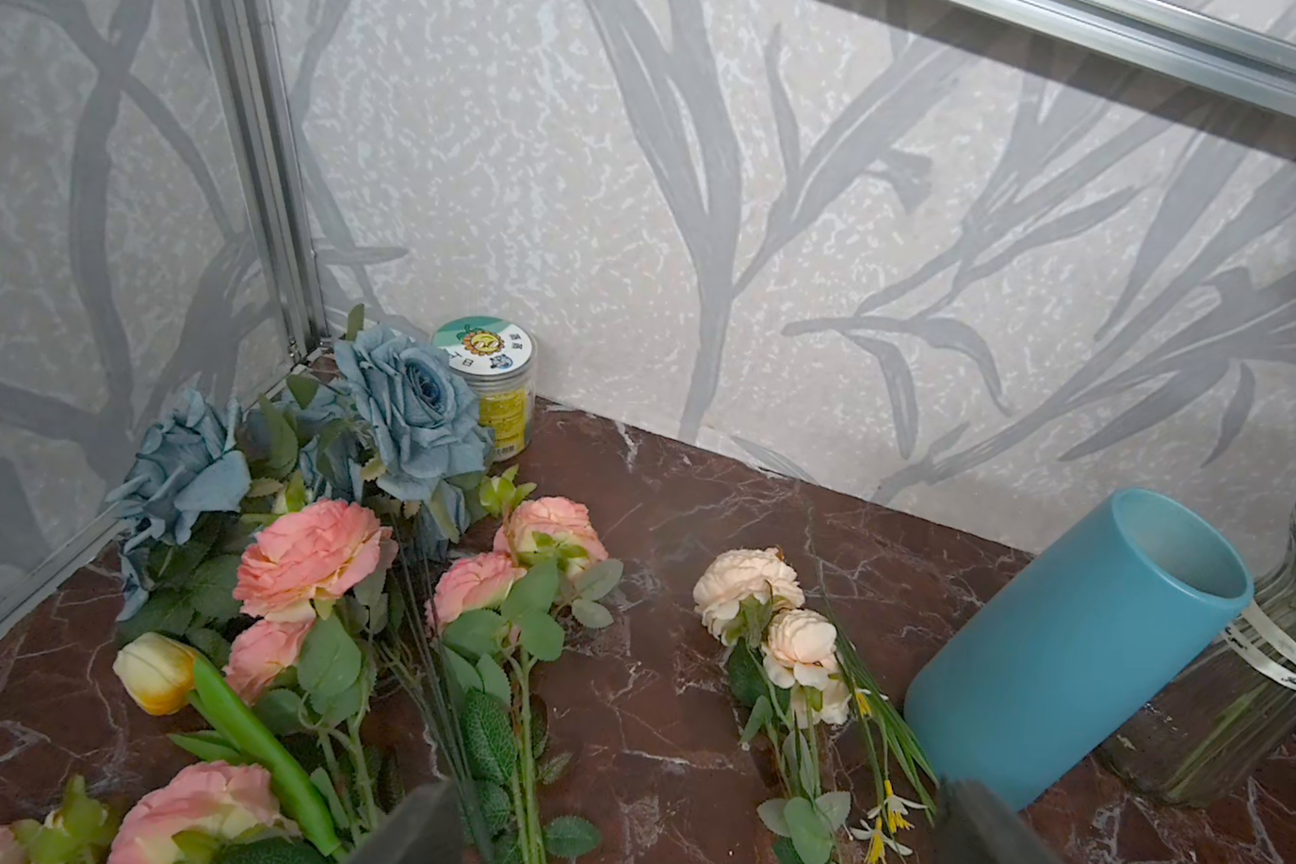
<question>What would a ruler say the blue vase at x=1093, y=627 is, lengthwise in millimetres?</question>
<answer>213</answer>
<question>What's the depth of the small jar at x=485, y=345 in this frame in millimetres?</question>
<answer>509</answer>
